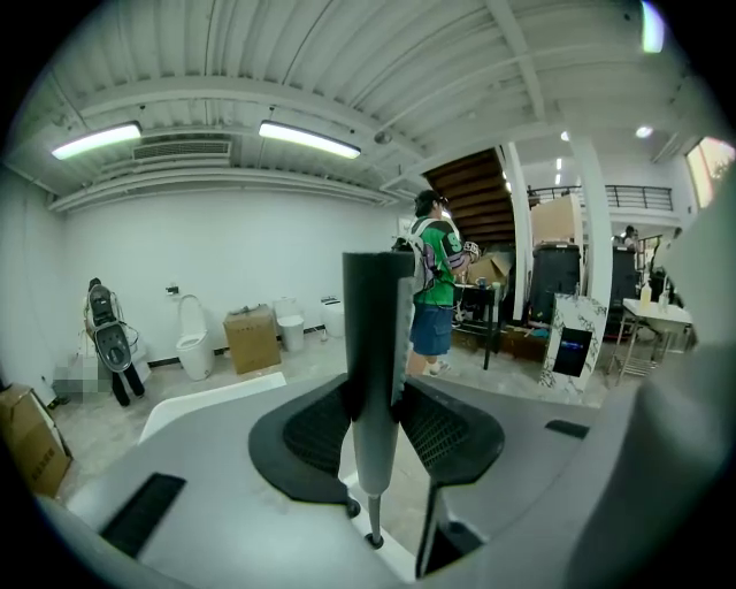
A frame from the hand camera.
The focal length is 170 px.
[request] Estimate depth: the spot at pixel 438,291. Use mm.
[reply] 1120 mm
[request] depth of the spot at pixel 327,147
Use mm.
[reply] 1613 mm
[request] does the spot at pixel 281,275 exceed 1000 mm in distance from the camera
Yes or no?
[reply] yes
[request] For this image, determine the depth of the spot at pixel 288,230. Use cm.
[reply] 260.7 cm
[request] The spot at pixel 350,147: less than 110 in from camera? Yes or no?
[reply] yes
